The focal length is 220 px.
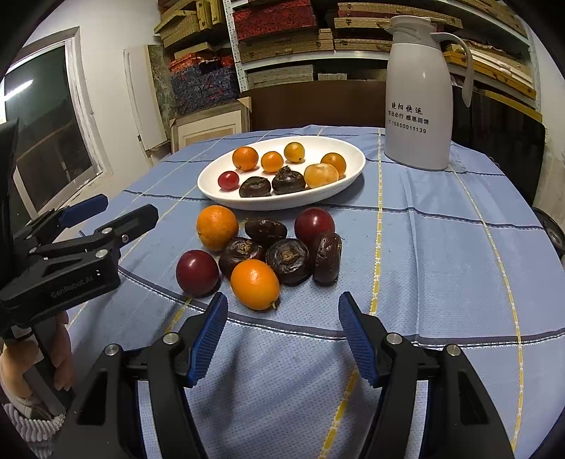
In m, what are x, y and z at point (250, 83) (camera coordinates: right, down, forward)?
(-0.204, -0.942, 1.049)

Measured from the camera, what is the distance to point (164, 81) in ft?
3.59

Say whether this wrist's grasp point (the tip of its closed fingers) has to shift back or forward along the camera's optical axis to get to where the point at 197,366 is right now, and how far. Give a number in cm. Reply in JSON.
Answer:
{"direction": "back", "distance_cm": 7.0}

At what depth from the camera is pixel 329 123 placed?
3.371 ft

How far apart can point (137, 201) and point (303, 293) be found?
0.41 m

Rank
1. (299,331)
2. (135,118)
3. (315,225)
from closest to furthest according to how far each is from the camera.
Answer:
(299,331), (315,225), (135,118)

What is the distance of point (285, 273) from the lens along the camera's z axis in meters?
0.17

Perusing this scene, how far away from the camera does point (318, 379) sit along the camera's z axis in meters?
0.12

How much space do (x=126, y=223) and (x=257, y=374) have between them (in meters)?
0.13

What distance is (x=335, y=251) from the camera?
0.16 meters

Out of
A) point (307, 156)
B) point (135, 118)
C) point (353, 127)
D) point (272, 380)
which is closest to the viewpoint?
point (272, 380)

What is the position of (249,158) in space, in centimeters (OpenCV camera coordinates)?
(-5.8, -13.8, 34.4)

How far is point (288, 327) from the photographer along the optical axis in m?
0.15

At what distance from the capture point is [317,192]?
22.6 cm

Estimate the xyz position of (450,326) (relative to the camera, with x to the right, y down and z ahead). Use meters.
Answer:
(0.130, 0.067, 0.122)

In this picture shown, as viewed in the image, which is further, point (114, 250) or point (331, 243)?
point (331, 243)

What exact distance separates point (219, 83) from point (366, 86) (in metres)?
0.92

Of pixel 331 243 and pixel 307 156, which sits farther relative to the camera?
pixel 307 156

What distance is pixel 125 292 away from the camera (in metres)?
0.20

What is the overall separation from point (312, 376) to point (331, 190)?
0.618ft

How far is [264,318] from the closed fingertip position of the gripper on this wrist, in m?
0.04

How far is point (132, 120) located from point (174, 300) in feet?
4.87

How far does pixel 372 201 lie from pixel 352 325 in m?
0.21

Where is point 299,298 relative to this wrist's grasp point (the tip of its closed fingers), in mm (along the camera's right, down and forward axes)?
(12, 10, 43)

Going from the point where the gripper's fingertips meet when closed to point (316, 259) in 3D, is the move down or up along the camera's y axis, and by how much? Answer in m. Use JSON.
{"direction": "up", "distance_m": 0.022}

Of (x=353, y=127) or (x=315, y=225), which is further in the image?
(x=353, y=127)

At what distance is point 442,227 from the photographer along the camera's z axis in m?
0.20
